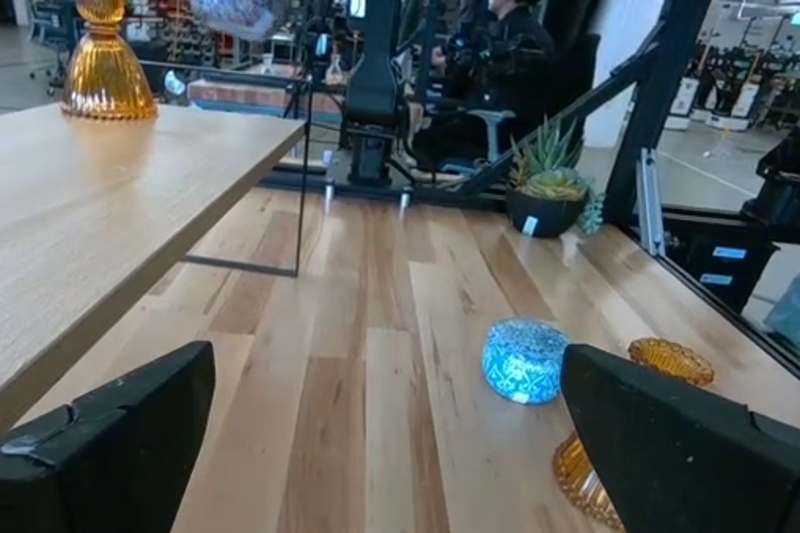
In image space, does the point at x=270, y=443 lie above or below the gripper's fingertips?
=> Below
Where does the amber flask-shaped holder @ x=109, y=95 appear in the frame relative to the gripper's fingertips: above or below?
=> Above
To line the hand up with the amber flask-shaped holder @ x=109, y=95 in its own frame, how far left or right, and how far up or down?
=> Left 18.4 cm, then up 6.1 cm
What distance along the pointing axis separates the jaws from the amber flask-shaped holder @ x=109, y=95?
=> 29.9 cm
